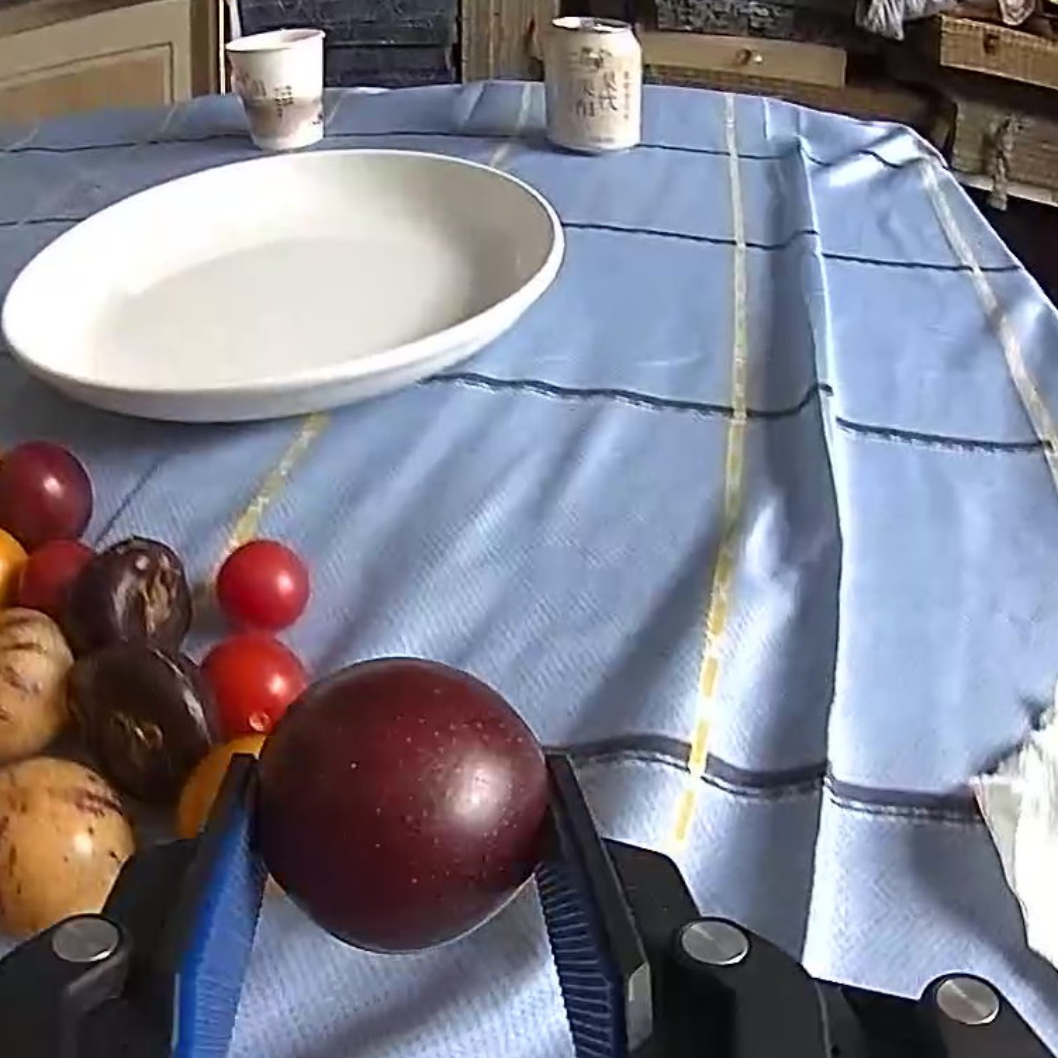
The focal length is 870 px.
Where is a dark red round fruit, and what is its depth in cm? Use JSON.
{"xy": [403, 826], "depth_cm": 10.8}
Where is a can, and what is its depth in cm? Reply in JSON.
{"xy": [593, 83], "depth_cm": 48.9}
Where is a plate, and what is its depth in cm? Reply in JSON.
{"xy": [280, 291], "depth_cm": 40.0}
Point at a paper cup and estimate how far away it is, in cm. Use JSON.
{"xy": [276, 87], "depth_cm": 54.6}
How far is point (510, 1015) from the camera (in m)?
0.16
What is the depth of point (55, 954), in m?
0.07
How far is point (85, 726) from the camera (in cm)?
20.4
